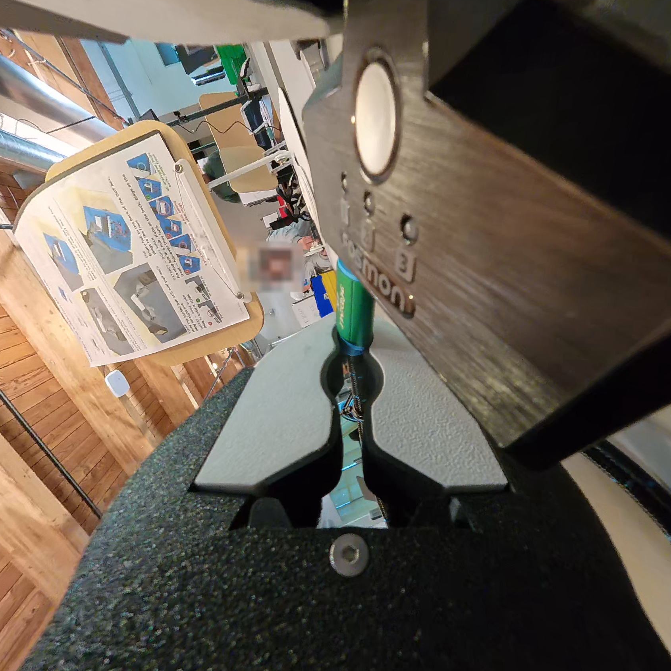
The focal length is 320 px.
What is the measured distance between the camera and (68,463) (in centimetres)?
300.0

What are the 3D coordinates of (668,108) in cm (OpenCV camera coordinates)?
(2.4, -1.6, 2.2)

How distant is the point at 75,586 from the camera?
5.2 centimetres

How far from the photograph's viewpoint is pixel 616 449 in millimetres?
77

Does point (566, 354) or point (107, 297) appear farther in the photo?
point (107, 297)

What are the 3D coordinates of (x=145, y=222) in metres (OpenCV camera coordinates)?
(-0.282, -0.169, 0.497)

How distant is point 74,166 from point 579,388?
0.645m

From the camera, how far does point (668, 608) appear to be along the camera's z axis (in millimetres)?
84

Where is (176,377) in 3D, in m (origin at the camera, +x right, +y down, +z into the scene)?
(-2.221, 0.594, 4.631)

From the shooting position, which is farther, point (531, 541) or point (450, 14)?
point (531, 541)

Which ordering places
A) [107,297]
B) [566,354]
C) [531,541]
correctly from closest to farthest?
[566,354] → [531,541] → [107,297]

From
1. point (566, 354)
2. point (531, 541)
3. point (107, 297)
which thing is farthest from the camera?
point (107, 297)

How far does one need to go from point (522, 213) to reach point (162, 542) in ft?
0.235

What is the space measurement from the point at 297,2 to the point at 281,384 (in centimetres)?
7.7

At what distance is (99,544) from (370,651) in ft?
0.157

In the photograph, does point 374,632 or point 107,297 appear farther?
point 107,297

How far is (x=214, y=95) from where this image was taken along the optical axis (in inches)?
73.03

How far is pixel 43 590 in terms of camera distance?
2.365 m

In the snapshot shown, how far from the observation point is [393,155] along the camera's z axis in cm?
4.6

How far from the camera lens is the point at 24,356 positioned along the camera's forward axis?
118.81 inches

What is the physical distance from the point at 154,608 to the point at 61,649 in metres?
0.013

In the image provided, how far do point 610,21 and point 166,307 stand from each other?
592 mm

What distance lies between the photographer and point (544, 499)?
0.059 meters
